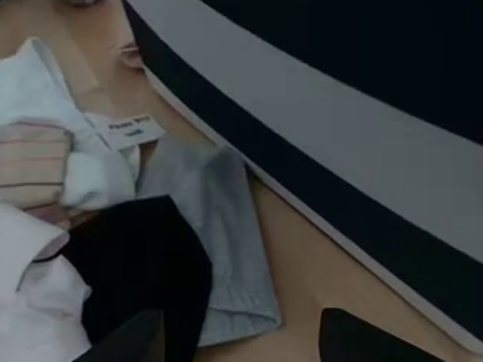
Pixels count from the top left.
Q: Looking at the image, is the black garment at [149, 267] situated on the gripper's left or right?
A: My answer: left.
